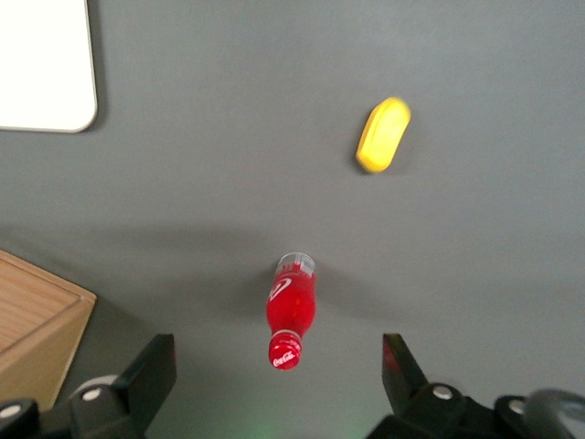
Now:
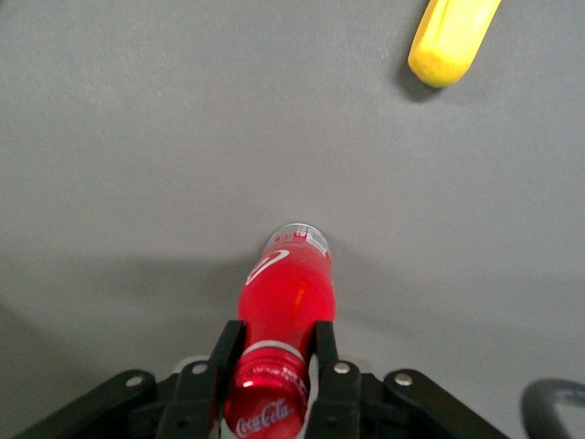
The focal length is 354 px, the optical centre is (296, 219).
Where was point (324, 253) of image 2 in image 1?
[310, 275]
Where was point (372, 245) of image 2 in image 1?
[341, 260]
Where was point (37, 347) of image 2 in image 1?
[137, 330]
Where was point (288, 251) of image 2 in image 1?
[290, 280]
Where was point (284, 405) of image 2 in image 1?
[291, 354]
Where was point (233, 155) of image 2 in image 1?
[253, 211]
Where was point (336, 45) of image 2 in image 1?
[313, 144]
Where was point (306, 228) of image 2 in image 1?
[300, 256]
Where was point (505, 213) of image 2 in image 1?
[422, 238]
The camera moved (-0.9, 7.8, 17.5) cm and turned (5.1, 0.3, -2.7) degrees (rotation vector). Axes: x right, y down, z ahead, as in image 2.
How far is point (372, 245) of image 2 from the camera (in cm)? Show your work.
Same point in image 1: (341, 260)
Lens distortion: small
With the camera's turn undone = (341, 260) rotated by (-5.1, -0.3, 2.7) degrees = (337, 294)
Shift in y = 294 - 245 = 49 px
Pixels from centre = 294 - 219 = 75 px
Depth = (focal length * move down - pixels from centre * move ahead) / shift = (354 * 7.8 - 75 * 17.5) / 49 = (2761.2 - 1312.5) / 49 = 1448.7 / 49 = 29.6 cm
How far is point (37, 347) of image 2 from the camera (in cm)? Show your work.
Same point in image 1: (137, 330)
Lens distortion: small
With the camera's turn undone = (137, 330) rotated by (-5.1, -0.3, 2.7) degrees = (124, 358)
Shift in x = 124 - 37 = 87 px
Pixels from centre = 124 - 296 = -172 px
Depth = (focal length * move right - pixels from centre * move ahead) / shift = (354 * (-0.9) - (-172) * 17.5) / 87 = (-318.6 - (-3010)) / 87 = 2691.4 / 87 = 30.9 cm
